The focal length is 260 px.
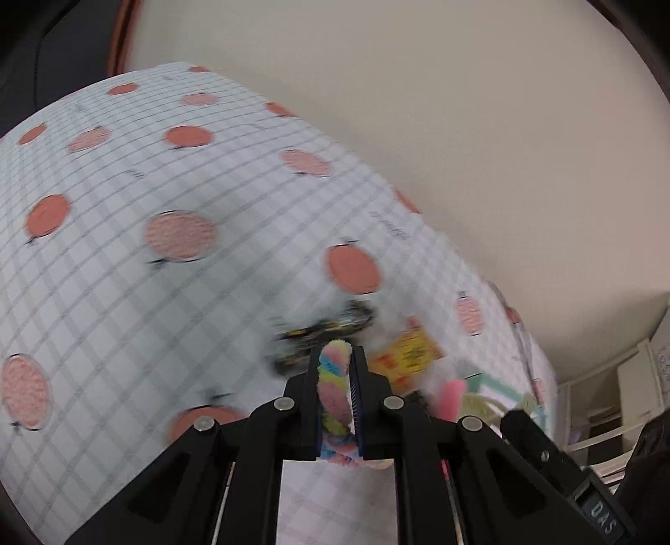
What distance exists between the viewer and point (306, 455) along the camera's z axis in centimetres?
6.5

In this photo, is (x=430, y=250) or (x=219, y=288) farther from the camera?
(x=430, y=250)

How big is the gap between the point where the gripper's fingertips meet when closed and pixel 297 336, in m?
0.08

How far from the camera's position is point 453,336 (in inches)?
11.81

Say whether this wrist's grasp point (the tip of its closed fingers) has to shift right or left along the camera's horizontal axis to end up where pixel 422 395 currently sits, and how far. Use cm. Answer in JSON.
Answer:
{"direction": "right", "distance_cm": 8.0}

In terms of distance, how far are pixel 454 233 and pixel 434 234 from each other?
0.08 m

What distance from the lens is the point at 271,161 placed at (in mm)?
306

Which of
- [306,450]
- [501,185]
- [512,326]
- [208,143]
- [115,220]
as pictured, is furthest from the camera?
[512,326]

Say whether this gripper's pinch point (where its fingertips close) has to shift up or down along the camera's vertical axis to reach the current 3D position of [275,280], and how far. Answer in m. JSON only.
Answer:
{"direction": "up", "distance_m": 0.043}

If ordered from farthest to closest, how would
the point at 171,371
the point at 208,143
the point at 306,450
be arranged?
1. the point at 208,143
2. the point at 171,371
3. the point at 306,450

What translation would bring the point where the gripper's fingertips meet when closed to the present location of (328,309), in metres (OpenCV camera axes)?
(-0.005, -0.016, 0.106)

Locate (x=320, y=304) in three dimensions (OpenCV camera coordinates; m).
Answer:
(-0.012, 0.014, 0.236)

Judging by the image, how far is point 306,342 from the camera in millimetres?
189

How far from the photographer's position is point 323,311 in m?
0.23

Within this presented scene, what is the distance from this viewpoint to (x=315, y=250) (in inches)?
10.40

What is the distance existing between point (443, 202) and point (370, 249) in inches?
8.96

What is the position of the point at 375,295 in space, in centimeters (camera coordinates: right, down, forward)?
(4.5, 0.7, 27.2)

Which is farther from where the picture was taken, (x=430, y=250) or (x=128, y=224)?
(x=430, y=250)

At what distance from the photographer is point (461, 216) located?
0.42m

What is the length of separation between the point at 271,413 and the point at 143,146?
1.141ft

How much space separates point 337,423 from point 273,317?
0.13 meters

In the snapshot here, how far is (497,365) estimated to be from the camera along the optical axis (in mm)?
319

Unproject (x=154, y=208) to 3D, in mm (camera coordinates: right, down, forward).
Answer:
(-175, -79, 200)

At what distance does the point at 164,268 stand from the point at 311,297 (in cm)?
13.5

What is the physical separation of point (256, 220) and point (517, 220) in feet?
1.41

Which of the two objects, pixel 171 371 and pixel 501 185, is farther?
pixel 501 185

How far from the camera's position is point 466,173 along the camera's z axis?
0.37 m
